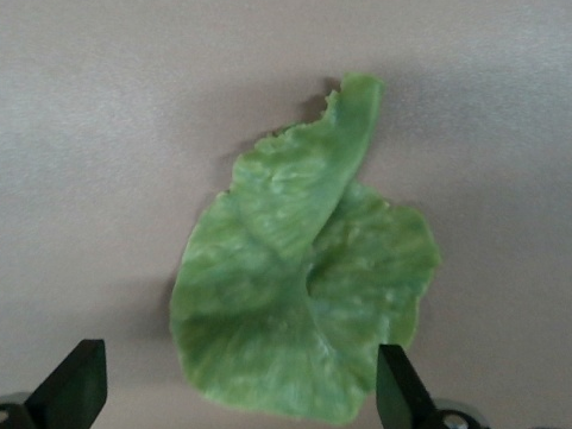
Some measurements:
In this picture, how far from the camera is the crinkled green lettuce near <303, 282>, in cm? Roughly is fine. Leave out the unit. 20
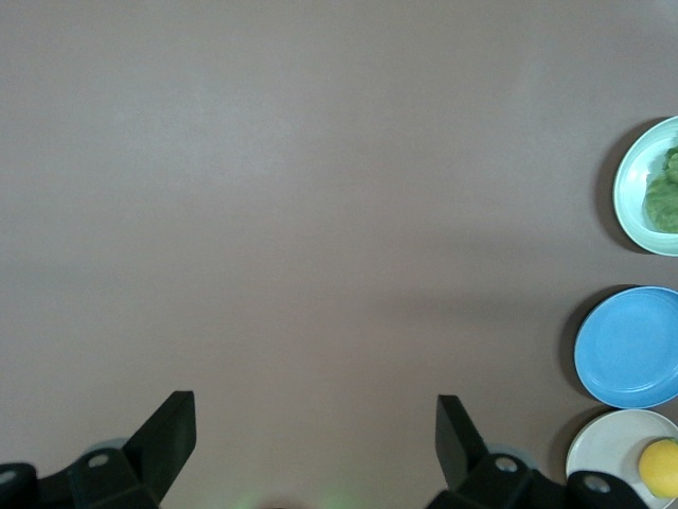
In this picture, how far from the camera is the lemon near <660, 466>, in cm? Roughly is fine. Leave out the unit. 63
